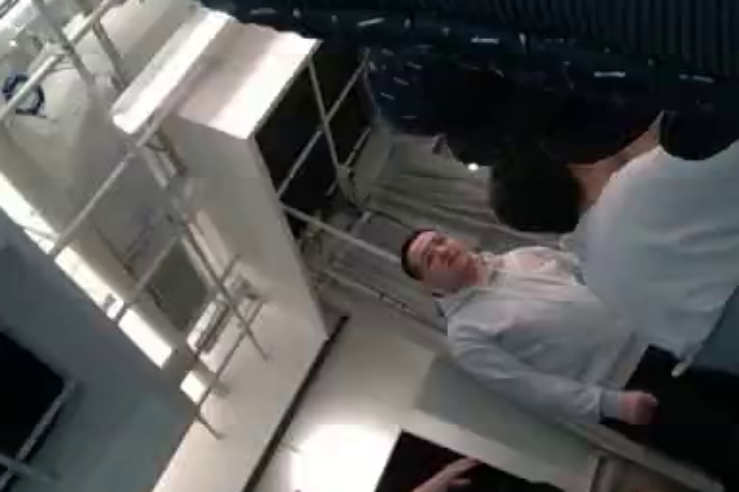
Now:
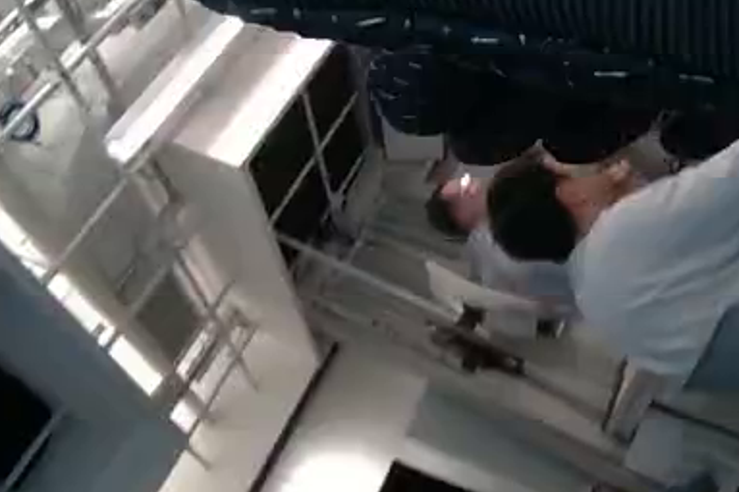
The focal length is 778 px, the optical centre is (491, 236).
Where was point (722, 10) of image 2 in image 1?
on the gripper
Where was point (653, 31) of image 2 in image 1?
on the gripper
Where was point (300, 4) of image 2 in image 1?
on the gripper
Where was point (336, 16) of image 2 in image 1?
on the gripper
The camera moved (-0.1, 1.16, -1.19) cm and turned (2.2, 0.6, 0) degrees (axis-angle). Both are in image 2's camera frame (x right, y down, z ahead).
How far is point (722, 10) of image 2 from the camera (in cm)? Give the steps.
In image 1: it moves with the camera, so can't triangulate
Depth: about 6.3 cm
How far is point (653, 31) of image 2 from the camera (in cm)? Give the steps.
In image 1: it moves with the camera, so can't triangulate
Depth: about 6.6 cm
